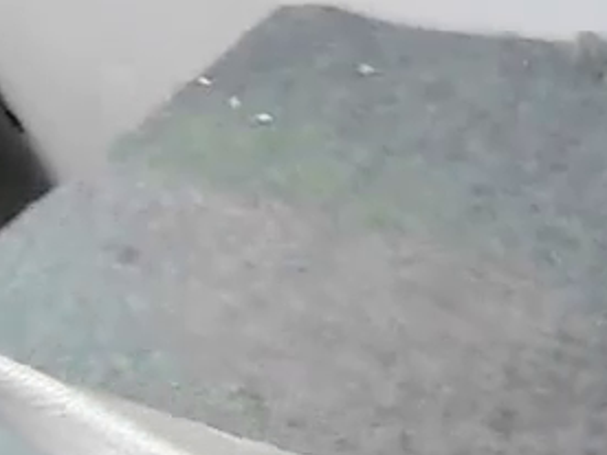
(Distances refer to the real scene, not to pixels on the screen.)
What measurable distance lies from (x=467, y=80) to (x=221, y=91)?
173 mm

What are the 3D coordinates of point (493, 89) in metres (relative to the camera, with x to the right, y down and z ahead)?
(0.106, -0.078, 0.554)

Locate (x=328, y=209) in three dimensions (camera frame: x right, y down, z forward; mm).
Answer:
(13, -9, 528)

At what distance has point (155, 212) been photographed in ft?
1.947

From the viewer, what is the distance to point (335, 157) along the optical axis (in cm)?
56.5

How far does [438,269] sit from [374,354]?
57 millimetres

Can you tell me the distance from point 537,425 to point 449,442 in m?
0.035

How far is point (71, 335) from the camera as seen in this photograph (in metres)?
0.542

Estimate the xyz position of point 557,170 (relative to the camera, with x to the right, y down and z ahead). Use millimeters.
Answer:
(125, -29, 482)

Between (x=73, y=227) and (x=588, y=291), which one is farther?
(x=73, y=227)

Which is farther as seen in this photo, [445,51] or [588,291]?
[445,51]

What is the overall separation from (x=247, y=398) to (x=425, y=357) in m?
0.081

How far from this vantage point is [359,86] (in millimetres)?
611

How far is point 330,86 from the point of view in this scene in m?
0.622

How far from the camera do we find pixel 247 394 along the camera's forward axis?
1.448ft

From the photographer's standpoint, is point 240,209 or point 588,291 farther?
point 240,209

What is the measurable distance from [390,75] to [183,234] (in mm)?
157

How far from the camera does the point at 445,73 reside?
0.584 metres

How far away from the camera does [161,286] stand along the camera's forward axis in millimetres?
540

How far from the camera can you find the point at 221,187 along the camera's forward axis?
23.13 inches

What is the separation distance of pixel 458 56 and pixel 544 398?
0.904 feet
